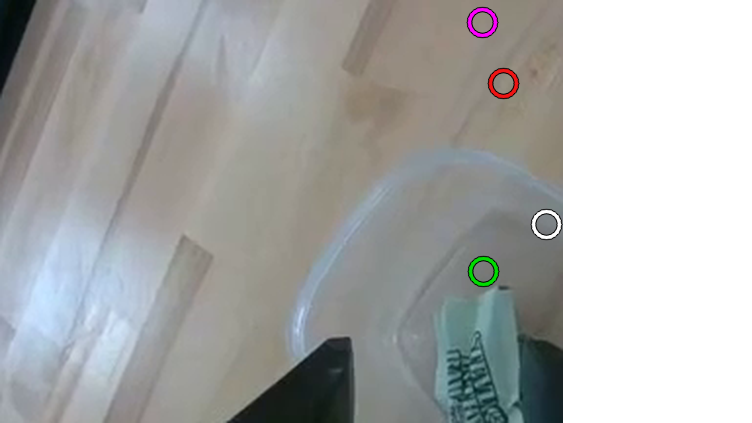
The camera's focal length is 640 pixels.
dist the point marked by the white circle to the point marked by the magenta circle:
3.1 in
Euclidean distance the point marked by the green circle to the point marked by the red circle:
2.6 in
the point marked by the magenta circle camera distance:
8.8 in
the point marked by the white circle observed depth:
7.8 in
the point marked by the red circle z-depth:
8.5 in
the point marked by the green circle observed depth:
8.2 in
